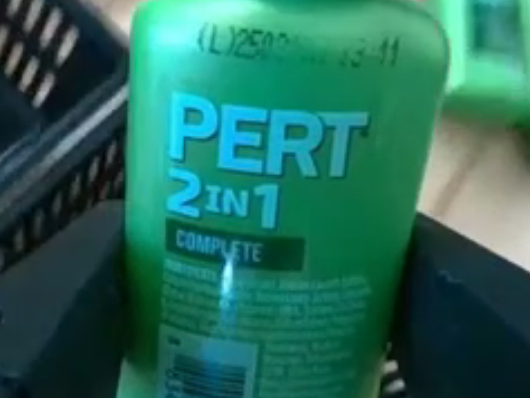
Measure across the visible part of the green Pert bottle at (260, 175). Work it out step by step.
True span ≈ 3.6 cm
Endpoints: (127, 169), (420, 184)
Span in the image = √((420 − 127)² + (184 − 169)²) = 293 px
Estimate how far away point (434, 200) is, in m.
0.281
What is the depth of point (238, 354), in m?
0.090
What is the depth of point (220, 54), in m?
0.082
